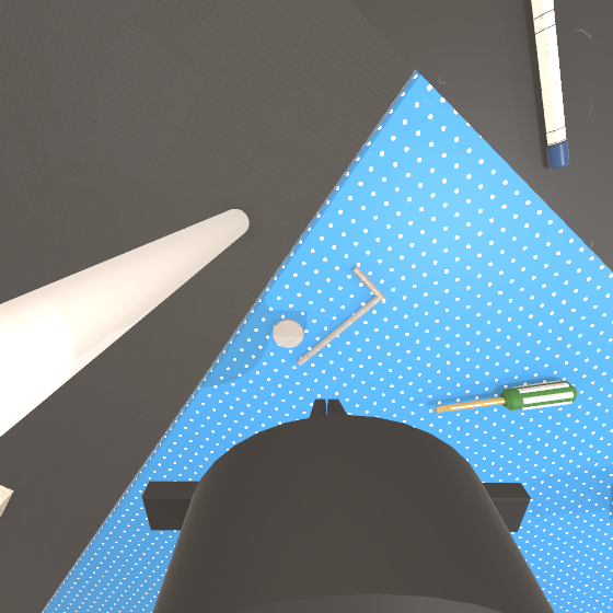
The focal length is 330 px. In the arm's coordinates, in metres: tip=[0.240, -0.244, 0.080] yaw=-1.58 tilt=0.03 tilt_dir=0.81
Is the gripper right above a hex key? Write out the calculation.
Hex key: at (350, 320)
Spot straight below the gripper: (321, 320)
Offset right in the picture ~ 0.020 m
Offset up in the picture ~ 0.002 m
Picture right, in the arm's axes = (cos(yaw), sin(yaw)) = (cos(-1.58), sin(-1.58)) = (-0.009, -1.000)
Picture up, in the arm's axes = (-sin(yaw), cos(yaw)) = (1.000, -0.009)
Move = offset right * picture right + offset up * picture up = 0.020 * (-0.009, -1.000) + 0.002 * (1.000, -0.009) = (0.002, -0.020) m
New position = tip + move = (0.240, -0.244) + (0.002, -0.020) = (0.242, -0.264) m
Length of the move = sqrt(0.002**2 + (-0.020)**2) = 0.02010 m
Lined up (within 0.02 m)? 0.02010 >= 0.02, so no
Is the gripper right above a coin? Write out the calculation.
Coin: at (288, 333)
Spot straight below the gripper: (321, 320)
Offset right in the picture ~ -0.023 m
Offset up in the picture ~ -0.009 m
Picture right, in the arm's axes = (cos(yaw), sin(yaw)) = (cos(-1.58), sin(-1.58)) = (-0.009, -1.000)
Picture up, in the arm's axes = (-sin(yaw), cos(yaw)) = (1.000, -0.009)
Move = offset right * picture right + offset up * picture up = -0.023 * (-0.009, -1.000) + (-0.009) * (1.000, -0.009) = (-0.009, 0.023) m
New position = tip + move = (0.240, -0.244) + (-0.009, 0.023) = (0.231, -0.221) m
Length of the move = sqrt((-0.009)**2 + 0.023**2) = 0.025 m
Lined up (within 0.02 m)? 0.025 >= 0.02, so no
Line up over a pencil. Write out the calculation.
Pencil: at (551, 82)
Spot straight below the gripper: (321, 320)
Offset right in the picture ~ 0.114 m
Offset up in the picture ~ 0.140 m
Picture right, in the arm's axes = (cos(yaw), sin(yaw)) = (cos(-1.58), sin(-1.58)) = (-0.009, -1.000)
Picture up, in the arm's axes = (-sin(yaw), cos(yaw)) = (1.000, -0.009)
Move = offset right * picture right + offset up * picture up = 0.114 * (-0.009, -1.000) + 0.140 * (1.000, -0.009) = (0.139, -0.115) m
New position = tip + move = (0.240, -0.244) + (0.139, -0.115) = (0.379, -0.359) m
Length of the move = sqrt(0.139**2 + (-0.115)**2) = 0.180 m
Lined up already (within 0.02 m)? 0.180 >= 0.02, so no
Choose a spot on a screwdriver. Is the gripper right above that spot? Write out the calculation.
Screwdriver: at (523, 397)
Spot straight below the gripper: (321, 320)
Offset right in the picture ~ 0.145 m
Offset up in the picture ~ -0.052 m
Picture right, in the arm's axes = (cos(yaw), sin(yaw)) = (cos(-1.58), sin(-1.58)) = (-0.009, -1.000)
Picture up, in the arm's axes = (-sin(yaw), cos(yaw)) = (1.000, -0.009)
Move = offset right * picture right + offset up * picture up = 0.145 * (-0.009, -1.000) + (-0.052) * (1.000, -0.009) = (-0.053, -0.145) m
New position = tip + move = (0.240, -0.244) + (-0.053, -0.145) = (0.187, -0.389) m
Length of the move = sqrt((-0.053)**2 + (-0.145)**2) = 0.154 m
Lined up (within 0.02 m)? 0.154 >= 0.02, so no
